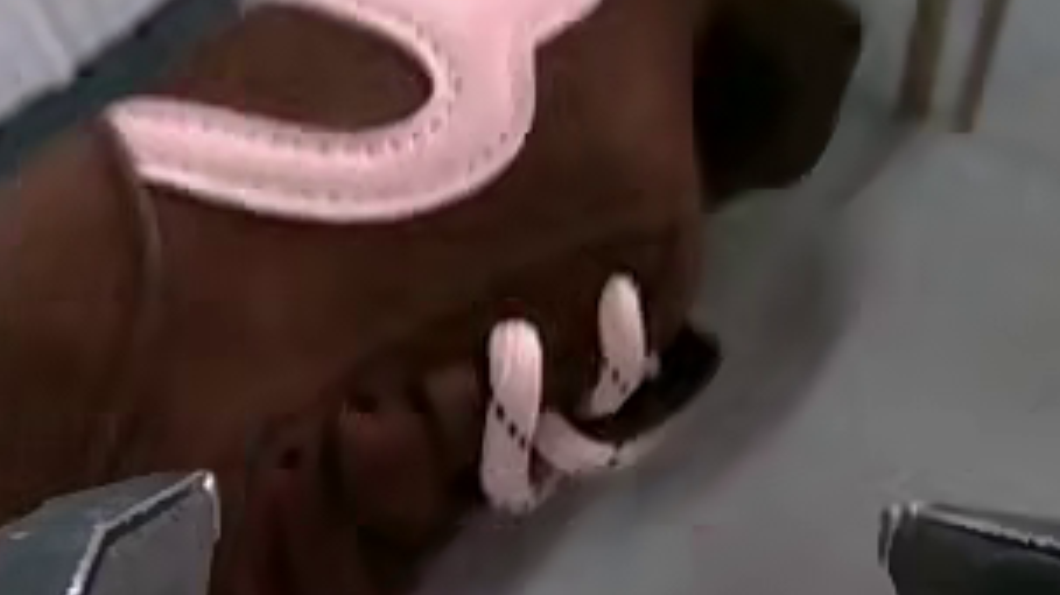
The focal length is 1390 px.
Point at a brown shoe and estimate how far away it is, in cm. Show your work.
Pixel: (365, 274)
Opposite edges: (96, 120), (423, 566)
Apparent size = √((423 − 96)² + (566 − 120)²) = 553 px
Physical size ≈ 6.8 cm
Depth = focal length × physical size / apparent size = 1390 × 6.8 / 553 = 17.1 cm
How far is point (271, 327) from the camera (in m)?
0.163
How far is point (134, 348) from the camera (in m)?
0.159
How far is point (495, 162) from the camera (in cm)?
17.0
